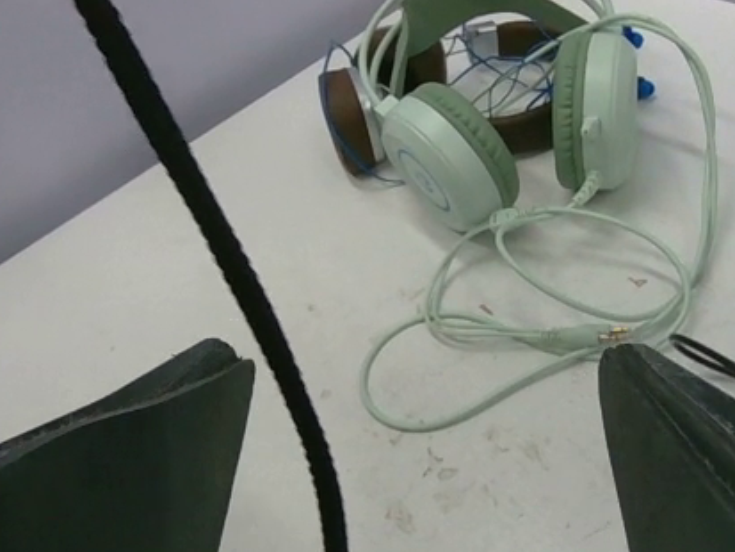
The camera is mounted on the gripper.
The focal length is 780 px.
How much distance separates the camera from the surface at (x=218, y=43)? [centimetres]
It's 75.8 centimetres away.
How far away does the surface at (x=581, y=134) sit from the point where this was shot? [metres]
I'd say 0.441 metres.
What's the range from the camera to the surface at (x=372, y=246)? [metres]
Approximately 0.554 metres.
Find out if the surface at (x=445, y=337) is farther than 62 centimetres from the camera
Nope.
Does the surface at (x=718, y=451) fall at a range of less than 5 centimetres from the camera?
Nope.
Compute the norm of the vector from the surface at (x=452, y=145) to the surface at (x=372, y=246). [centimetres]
That's roughly 11.9 centimetres.
